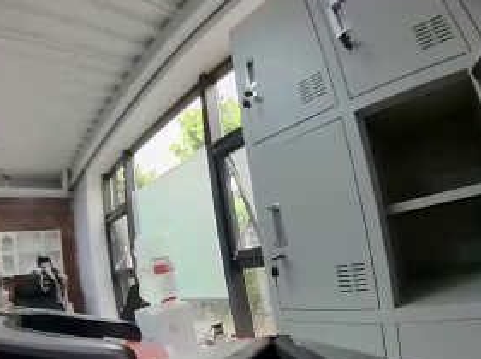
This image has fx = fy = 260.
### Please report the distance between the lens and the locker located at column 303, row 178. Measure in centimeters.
approximately 58.6 centimeters

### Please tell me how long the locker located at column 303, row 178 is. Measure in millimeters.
approximately 401 millimeters

